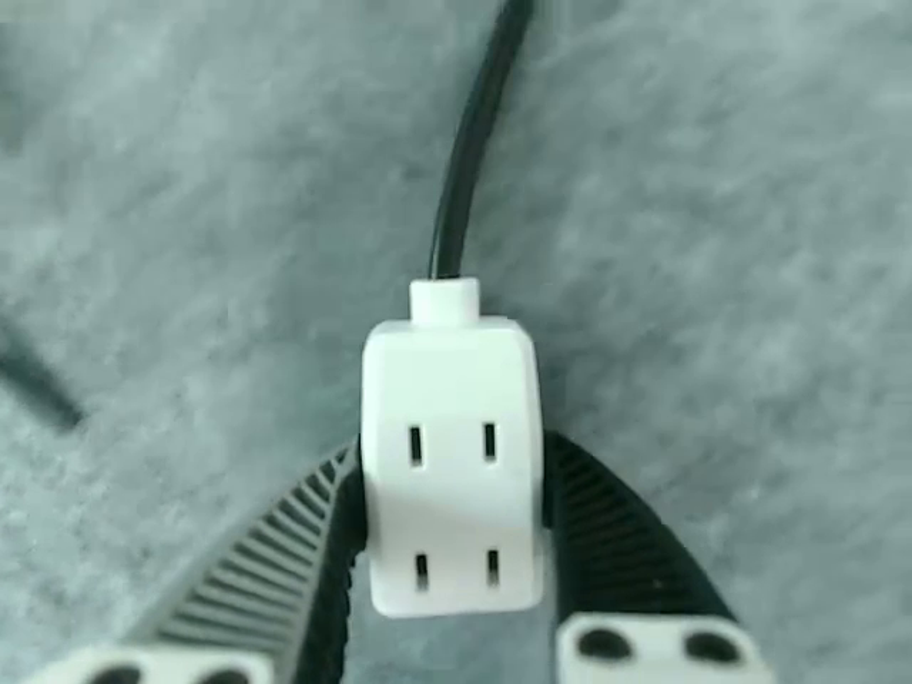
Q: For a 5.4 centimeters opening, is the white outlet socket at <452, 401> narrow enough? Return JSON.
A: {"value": true}
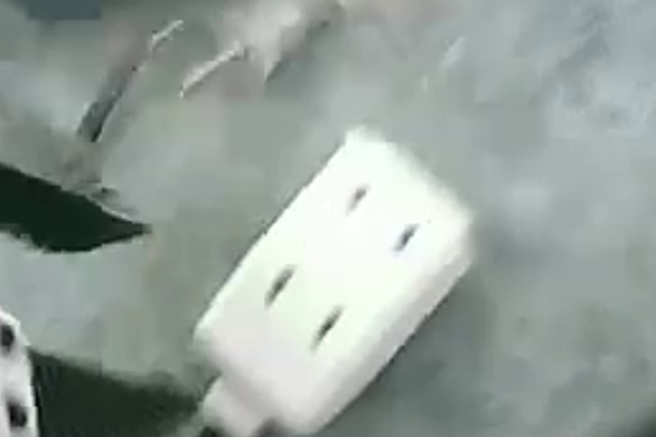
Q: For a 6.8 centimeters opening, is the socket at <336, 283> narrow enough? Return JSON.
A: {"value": true}
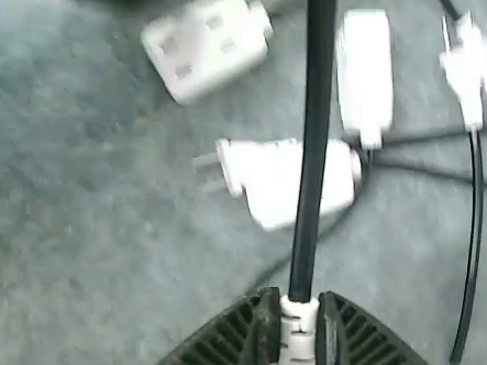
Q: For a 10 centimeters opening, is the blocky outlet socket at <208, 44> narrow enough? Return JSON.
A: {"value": true}
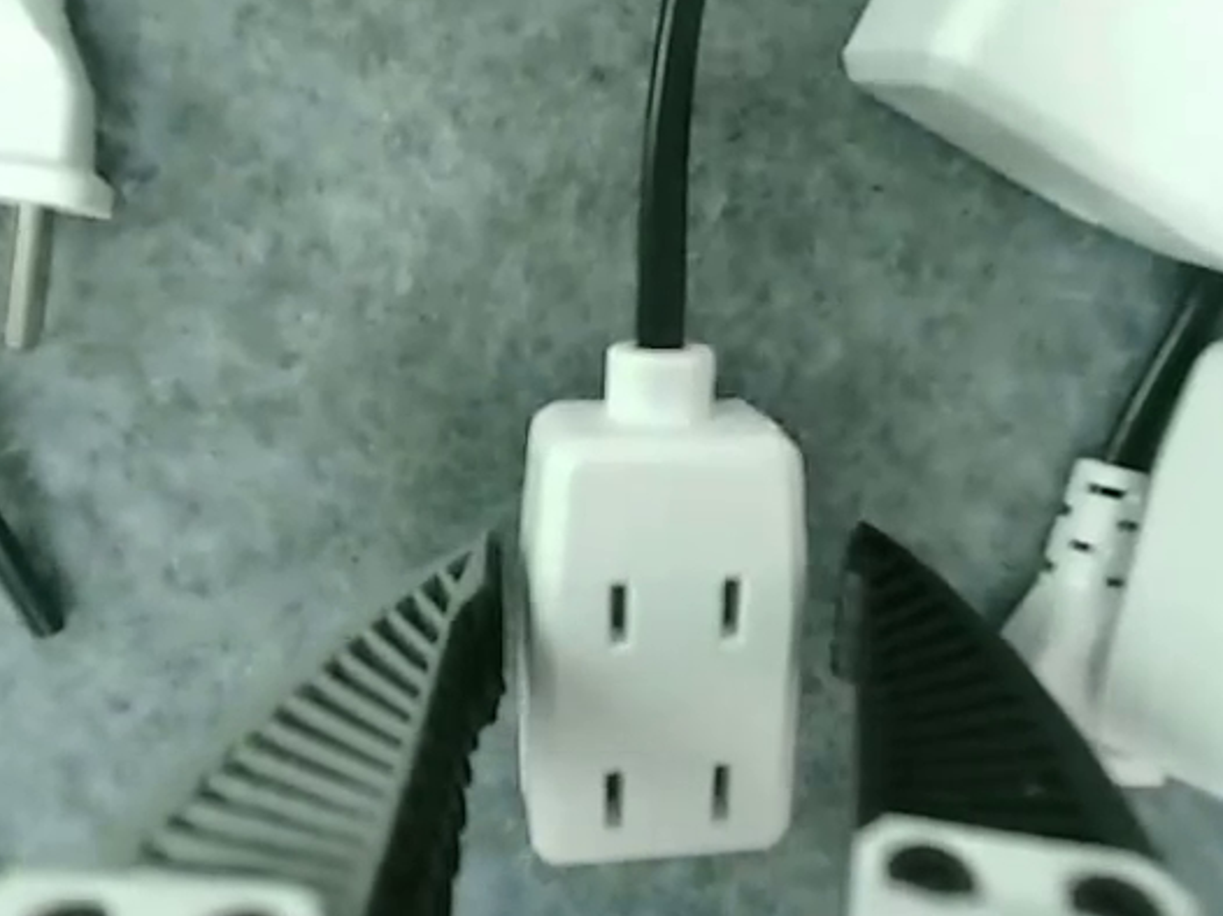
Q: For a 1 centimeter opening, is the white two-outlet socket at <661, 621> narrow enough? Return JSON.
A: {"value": false}
